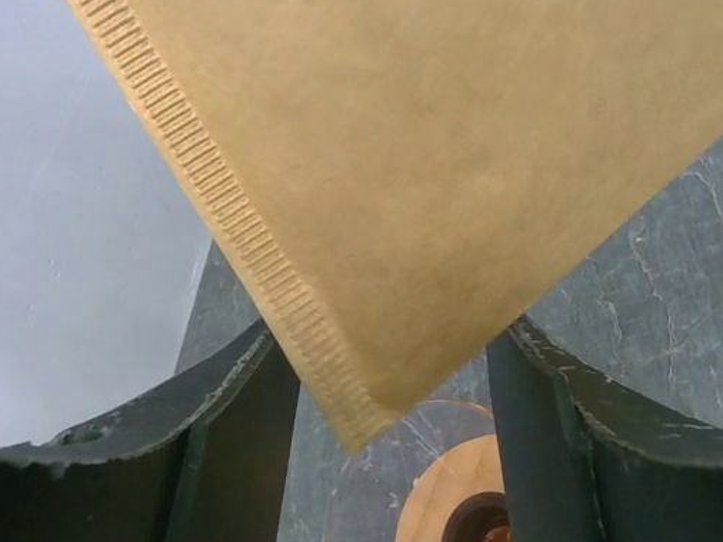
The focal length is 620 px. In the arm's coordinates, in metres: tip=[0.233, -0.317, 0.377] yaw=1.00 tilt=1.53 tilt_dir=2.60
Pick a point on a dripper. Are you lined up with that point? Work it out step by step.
Dripper: at (457, 522)
Going straight down, the gripper lands at: (394, 314)
Gap right in the picture ≈ -0.099 m (as if seen from straight overhead; perspective puts the point's pixel right of the landing spot)
Gap up in the picture ≈ 0.002 m
Picture right, in the arm's axes = (cos(yaw), sin(yaw)) = (cos(1.00), sin(1.00)) = (0.540, 0.841)
Picture up, in the arm's axes = (-sin(yaw), cos(yaw)) = (-0.841, 0.540)
Move = gap right × picture right + gap up × picture up = -0.099 × (0.540, 0.841) + 0.002 × (-0.841, 0.540) = (-0.055, -0.082) m
Target = tip + move = (0.233, -0.317) + (-0.055, -0.082) = (0.178, -0.399) m
Length of the move = √((-0.055)² + (-0.082)²) = 0.099 m
Lined up (within 0.02 m)? 0.099 ≥ 0.02, so no
